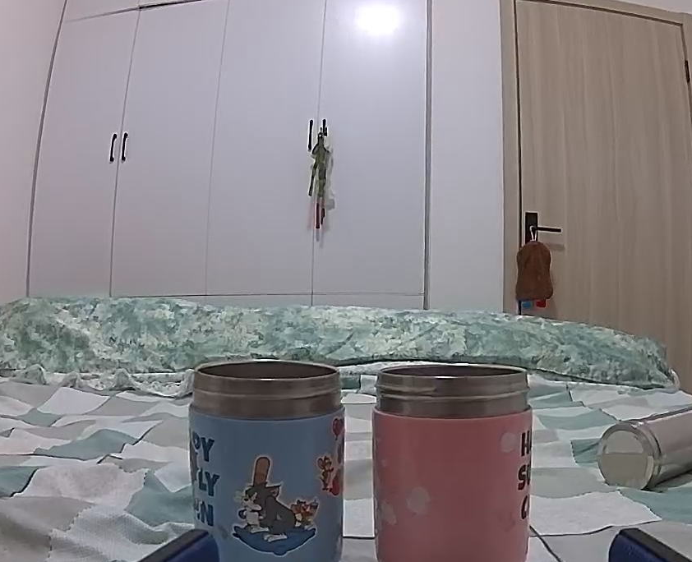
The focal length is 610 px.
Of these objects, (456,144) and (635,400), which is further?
(456,144)

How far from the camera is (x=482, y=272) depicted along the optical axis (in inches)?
92.52

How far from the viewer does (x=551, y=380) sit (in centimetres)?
109.5

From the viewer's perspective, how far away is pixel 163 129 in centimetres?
250.1

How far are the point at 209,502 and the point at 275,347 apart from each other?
913mm

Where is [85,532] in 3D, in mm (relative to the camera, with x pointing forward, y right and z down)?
(326, -162, 144)

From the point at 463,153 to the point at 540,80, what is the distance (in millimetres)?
476

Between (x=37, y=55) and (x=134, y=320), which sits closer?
(x=134, y=320)

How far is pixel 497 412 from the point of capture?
276 millimetres

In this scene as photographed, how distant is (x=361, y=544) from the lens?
34.5 centimetres

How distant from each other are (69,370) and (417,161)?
64.01 inches

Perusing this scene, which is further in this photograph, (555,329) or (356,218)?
(356,218)

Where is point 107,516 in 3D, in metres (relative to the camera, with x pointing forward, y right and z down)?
(0.343, -0.153, 0.140)

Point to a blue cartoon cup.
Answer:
[269,476]

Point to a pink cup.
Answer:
[452, 480]

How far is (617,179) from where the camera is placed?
2348 millimetres

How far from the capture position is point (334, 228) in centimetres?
240.5

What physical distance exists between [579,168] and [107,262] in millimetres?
1985

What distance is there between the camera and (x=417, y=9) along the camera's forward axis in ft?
8.10
